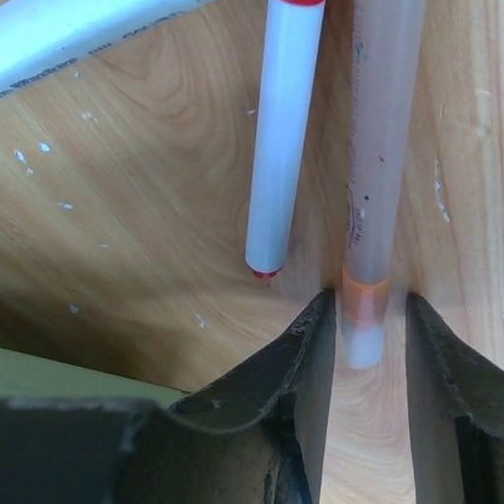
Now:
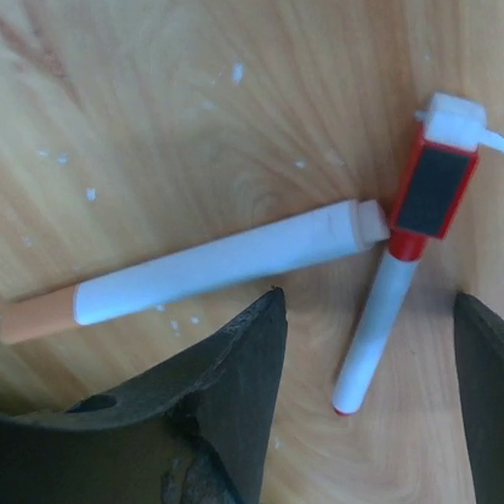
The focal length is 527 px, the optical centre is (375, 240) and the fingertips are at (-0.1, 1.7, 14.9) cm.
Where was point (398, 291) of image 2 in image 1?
[300, 64]
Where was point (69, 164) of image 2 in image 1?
out of view
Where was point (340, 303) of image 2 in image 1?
[231, 105]
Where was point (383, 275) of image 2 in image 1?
[271, 36]
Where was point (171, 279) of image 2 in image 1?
out of view
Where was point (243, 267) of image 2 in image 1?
[61, 32]
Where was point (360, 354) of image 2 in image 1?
[265, 180]
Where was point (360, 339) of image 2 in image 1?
[261, 157]
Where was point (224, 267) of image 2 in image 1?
[32, 35]
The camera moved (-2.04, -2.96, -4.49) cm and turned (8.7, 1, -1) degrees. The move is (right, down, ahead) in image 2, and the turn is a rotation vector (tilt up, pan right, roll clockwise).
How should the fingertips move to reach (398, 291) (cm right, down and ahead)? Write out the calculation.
Same point in image 1: (300, 64)
Lens distortion: small
Corrected for the turn = (300, 64) rotated by (-8.7, -1, 1) degrees = (296, 148)
Disparity in y = 148 - 291 = -143 px
Pixels from centre = 148 - 240 = -92 px
Depth = (focal length * move down - pixels from centre * move ahead) / disparity = (527 * (-2.96) - (-92) * (-4.49)) / (-143) = (-1559.92 - 413.08) / (-143) = -1973 / (-143) = 13.8 cm
Right of the camera = (x - centre x) * depth / focal length = (398 - 375) * 13.8 / 527 = 0.6 cm
Down from the camera = (y - centre y) * depth / focal length = (291 - 240) * 13.8 / 527 = 1.3 cm
From the fingertips = (right, down, depth) - fingertips = (0.6, 1.3, 13.8) - (-0.1, 1.7, 14.9) = (0.7, -0.4, -1.1) cm
If I closed now, would that point be between the fingertips? maybe
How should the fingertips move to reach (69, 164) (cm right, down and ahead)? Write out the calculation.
Same point in image 1: out of view, so can't triangulate
Depth ≈ 13.0 cm
Right of the camera = (x - centre x) * depth / focal length = (69 - 375) * 13.0 / 527 = -7.5 cm
Down from the camera = (y - centre y) * depth / focal length = (164 - 240) * 13.0 / 527 = -1.9 cm
From the fingertips = (right, down, depth) - fingertips = (-7.5, -1.9, 13.0) - (-0.1, 1.7, 14.9) = (-7.4, -3.6, -1.9) cm
If I closed now, would that point be between the fingertips? no
